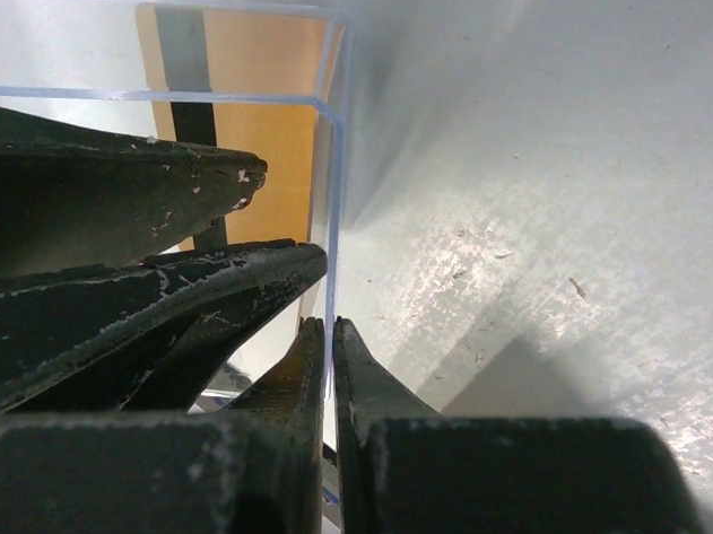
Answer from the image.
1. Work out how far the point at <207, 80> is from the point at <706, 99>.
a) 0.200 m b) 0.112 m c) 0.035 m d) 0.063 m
b)
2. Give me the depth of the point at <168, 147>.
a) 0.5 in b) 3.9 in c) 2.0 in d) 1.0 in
b)
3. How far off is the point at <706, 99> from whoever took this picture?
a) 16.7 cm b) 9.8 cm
b)
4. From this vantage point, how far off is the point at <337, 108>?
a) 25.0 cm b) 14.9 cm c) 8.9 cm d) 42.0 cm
b)
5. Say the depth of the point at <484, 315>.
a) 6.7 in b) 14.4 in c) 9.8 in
a)
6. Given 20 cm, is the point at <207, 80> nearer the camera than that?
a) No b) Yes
b)
